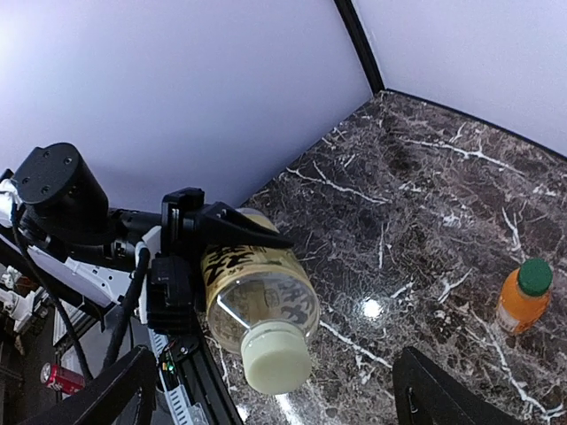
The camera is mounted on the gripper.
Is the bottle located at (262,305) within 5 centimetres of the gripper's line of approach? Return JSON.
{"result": true}

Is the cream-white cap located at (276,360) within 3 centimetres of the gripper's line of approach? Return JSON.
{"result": true}

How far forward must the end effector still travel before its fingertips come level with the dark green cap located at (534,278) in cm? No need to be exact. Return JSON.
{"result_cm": 11}

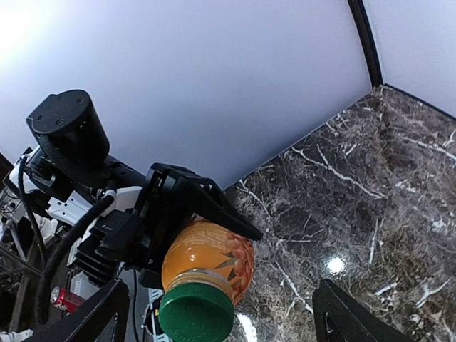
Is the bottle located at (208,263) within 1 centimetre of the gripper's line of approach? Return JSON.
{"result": false}

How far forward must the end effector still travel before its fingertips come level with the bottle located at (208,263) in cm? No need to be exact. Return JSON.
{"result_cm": 4}

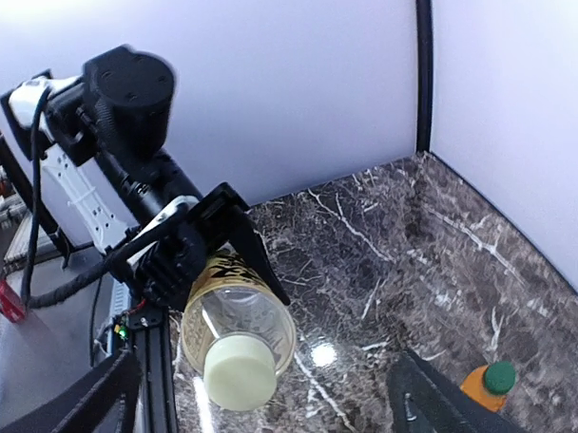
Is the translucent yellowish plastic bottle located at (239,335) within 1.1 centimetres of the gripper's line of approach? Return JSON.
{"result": false}

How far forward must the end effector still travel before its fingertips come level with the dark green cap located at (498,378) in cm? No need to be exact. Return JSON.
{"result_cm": 9}

